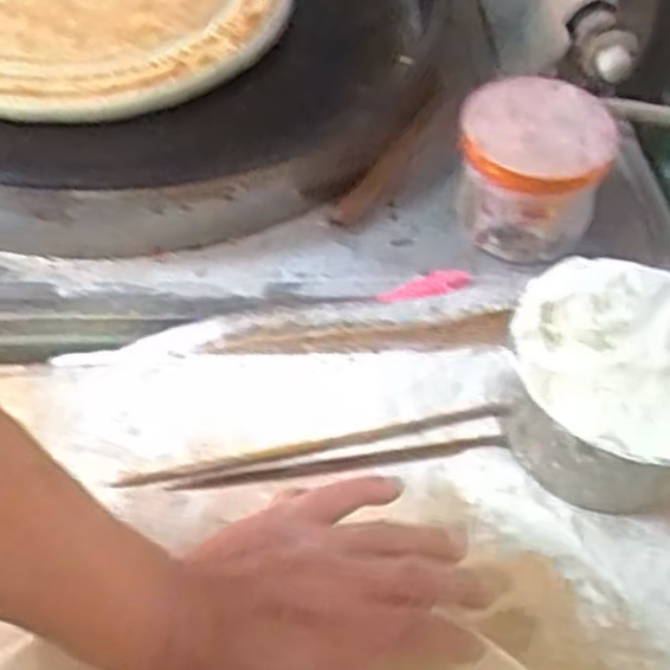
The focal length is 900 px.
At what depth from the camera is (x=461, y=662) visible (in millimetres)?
418

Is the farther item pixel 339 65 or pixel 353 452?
pixel 339 65

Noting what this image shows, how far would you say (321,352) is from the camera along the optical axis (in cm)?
55.6

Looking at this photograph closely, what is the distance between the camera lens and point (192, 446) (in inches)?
20.10

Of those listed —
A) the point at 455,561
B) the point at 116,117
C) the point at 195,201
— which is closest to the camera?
the point at 455,561

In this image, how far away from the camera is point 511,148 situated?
1.829 feet

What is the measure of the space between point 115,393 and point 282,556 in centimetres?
17.5

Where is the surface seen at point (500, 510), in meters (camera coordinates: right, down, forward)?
(0.093, 0.099, 0.508)

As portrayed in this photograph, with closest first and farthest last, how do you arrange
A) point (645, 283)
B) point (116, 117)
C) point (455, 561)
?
point (455, 561) < point (645, 283) < point (116, 117)

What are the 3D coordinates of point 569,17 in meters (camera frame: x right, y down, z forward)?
(0.173, -0.235, 0.675)

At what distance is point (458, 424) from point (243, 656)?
209 mm

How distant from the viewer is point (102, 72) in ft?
2.138

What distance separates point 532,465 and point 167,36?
0.423 meters

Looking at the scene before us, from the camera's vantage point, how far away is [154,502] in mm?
490

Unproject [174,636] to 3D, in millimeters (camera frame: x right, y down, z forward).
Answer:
(-68, 128, 379)

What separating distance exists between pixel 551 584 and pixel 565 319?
14.4 cm

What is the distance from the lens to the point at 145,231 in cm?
60.7

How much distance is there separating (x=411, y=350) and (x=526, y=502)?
115 mm

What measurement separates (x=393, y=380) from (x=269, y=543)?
0.556 ft

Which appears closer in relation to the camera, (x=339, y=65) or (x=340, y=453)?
(x=340, y=453)

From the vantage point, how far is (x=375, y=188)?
65.6cm

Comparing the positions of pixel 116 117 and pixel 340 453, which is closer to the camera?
pixel 340 453

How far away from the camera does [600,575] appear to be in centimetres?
48.6
